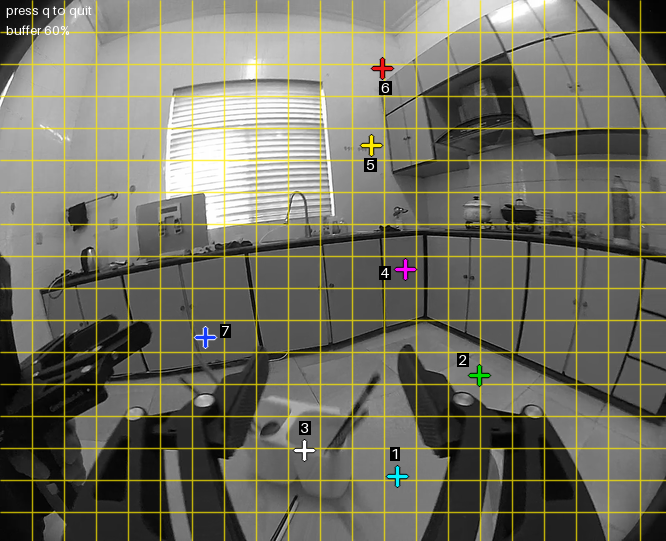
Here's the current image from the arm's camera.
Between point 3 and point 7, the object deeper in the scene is point 7.
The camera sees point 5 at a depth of 7.4 ft.
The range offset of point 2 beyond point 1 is 3.1 ft.
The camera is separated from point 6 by 7.0 ft.
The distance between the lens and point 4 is 6.4 ft.
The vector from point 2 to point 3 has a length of 4.5 ft.
